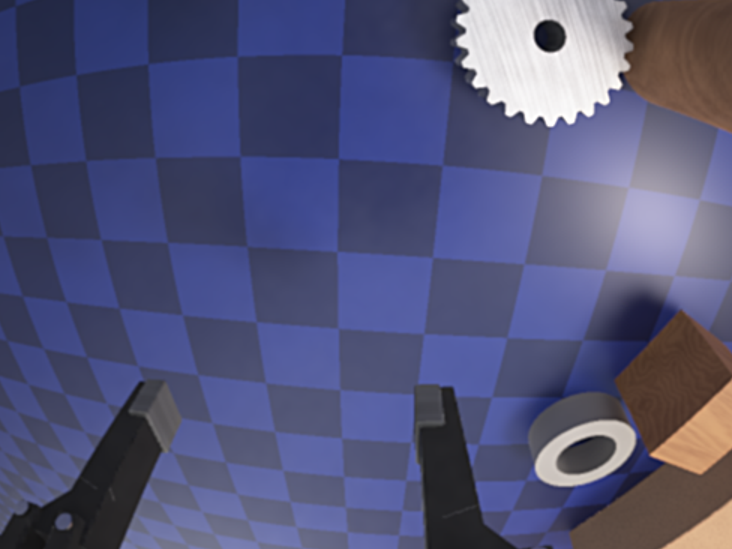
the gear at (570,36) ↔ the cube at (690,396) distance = 14.0 centimetres
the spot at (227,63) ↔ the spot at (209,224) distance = 6.0 centimetres
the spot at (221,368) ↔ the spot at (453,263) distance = 11.6 centimetres
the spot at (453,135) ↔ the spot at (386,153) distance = 2.3 centimetres
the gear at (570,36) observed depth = 10.2 centimetres
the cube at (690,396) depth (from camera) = 13.8 centimetres
